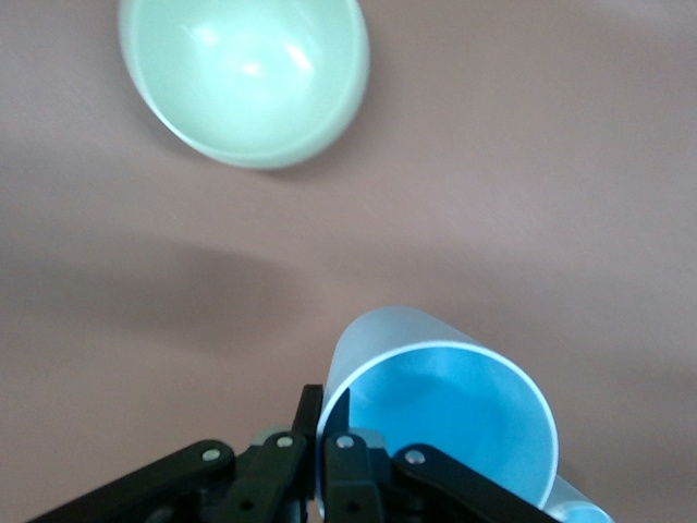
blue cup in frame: 1
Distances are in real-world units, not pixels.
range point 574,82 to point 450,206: 14.1 cm
